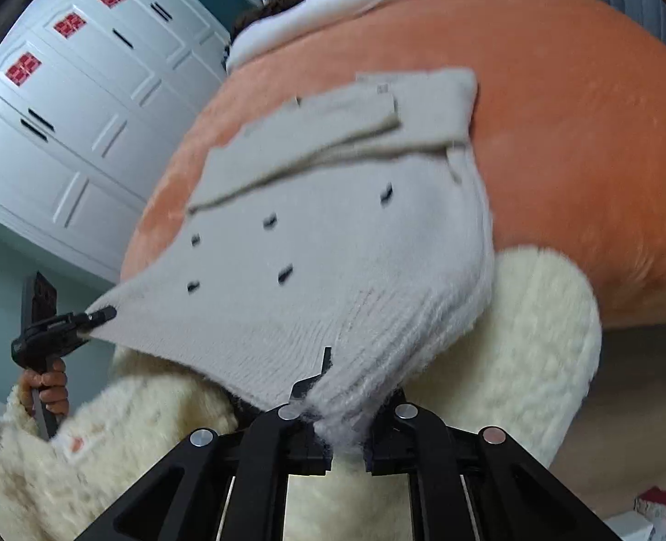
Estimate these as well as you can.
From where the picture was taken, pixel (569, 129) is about 23.3 centimetres away.
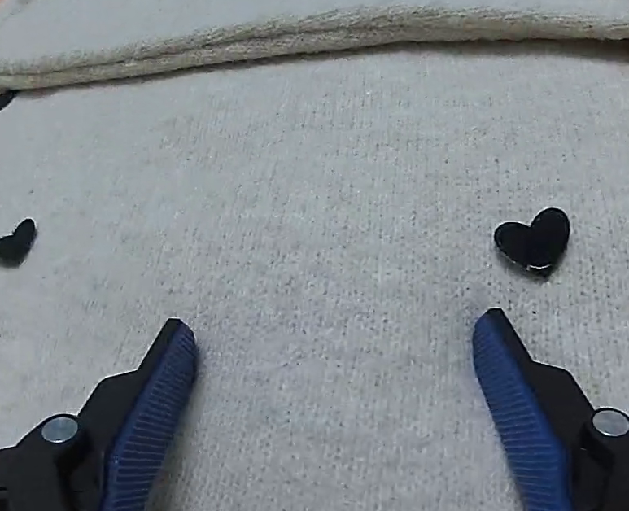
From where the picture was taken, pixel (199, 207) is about 14.5 centimetres away.
